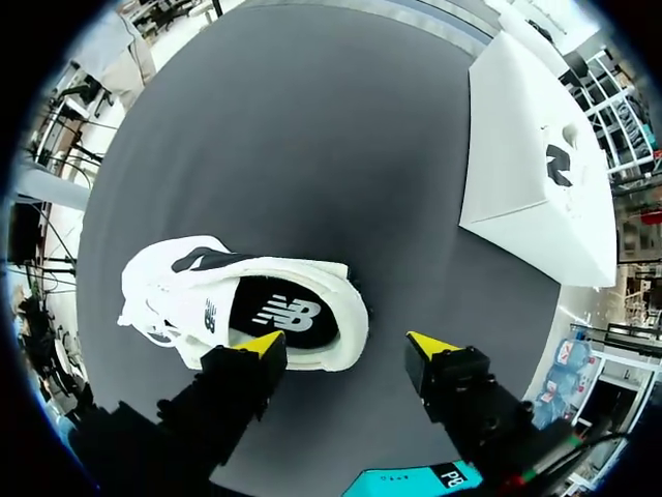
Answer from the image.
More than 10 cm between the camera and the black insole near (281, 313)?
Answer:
Yes
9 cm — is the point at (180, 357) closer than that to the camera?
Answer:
No
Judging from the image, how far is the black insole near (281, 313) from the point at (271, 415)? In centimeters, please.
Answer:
Roughly 16 cm
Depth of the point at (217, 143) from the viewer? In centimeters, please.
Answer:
Roughly 22 cm
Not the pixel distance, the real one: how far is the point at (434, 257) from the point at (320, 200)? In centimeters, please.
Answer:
Roughly 15 cm
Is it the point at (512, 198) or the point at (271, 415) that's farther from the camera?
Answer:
The point at (271, 415)
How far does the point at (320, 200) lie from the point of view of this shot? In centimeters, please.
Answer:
Roughly 23 cm
